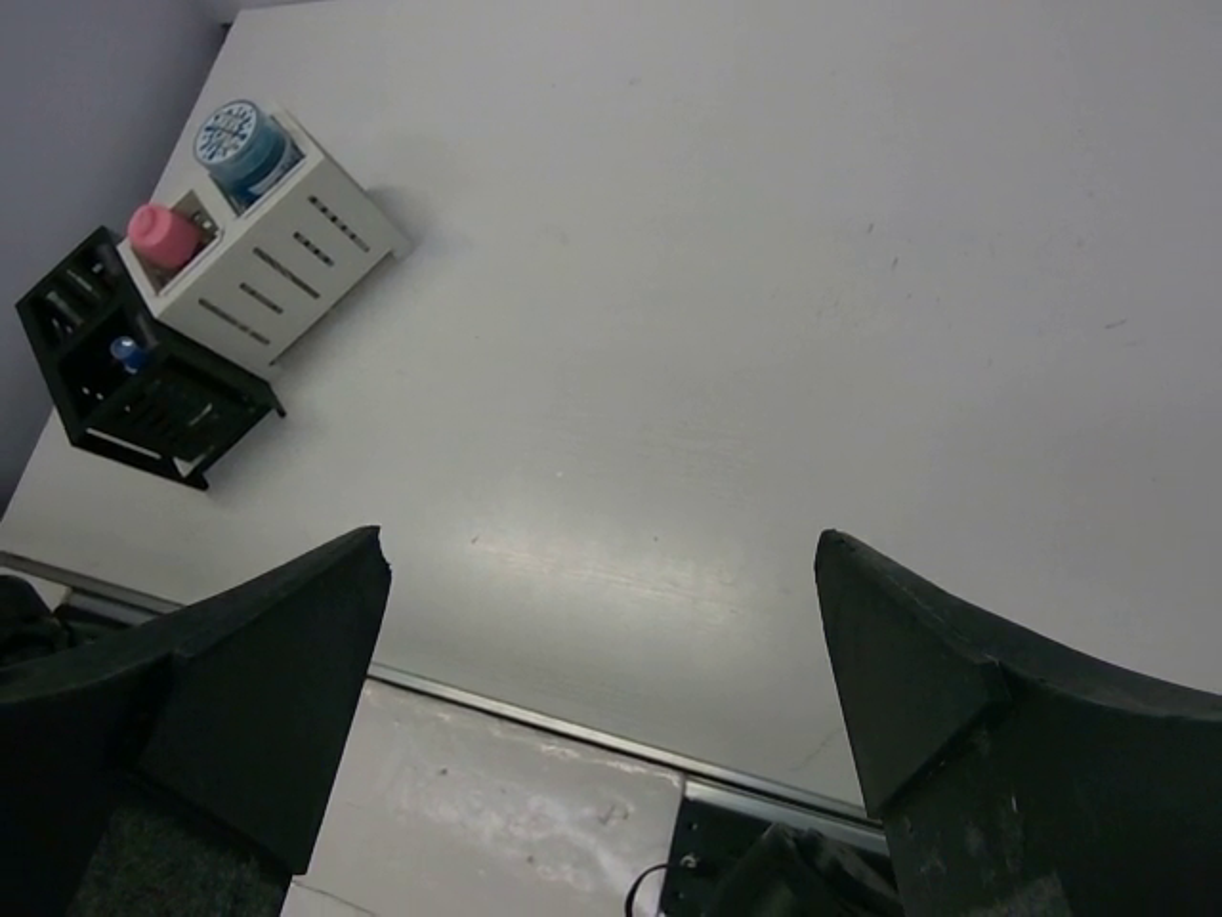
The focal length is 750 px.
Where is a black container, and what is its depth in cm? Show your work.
Pixel: (167, 419)
Edges: (38, 285), (217, 459)
Size in pixels = sqrt((217 - 38)**2 + (459 - 285)**2) = 250 px
True size ~ 20.9 cm
Distance from the camera = focal length * true size / size in pixels = 750 * 20.9 / 250 = 62.7 cm
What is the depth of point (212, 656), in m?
0.089
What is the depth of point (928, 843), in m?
0.094
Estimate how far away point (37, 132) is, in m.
0.790
